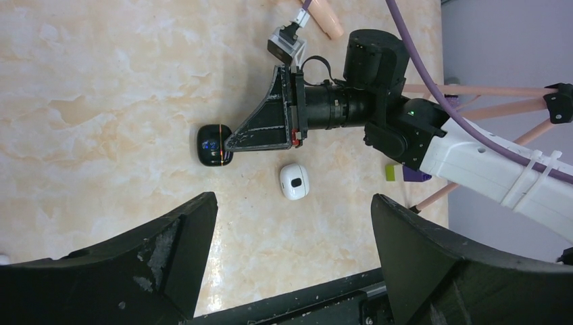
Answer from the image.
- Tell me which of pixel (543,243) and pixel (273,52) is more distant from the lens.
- pixel (543,243)
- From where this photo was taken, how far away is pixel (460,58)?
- 0.790m
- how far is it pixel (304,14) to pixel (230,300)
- 0.393m
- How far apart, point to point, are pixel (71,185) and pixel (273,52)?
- 0.287m
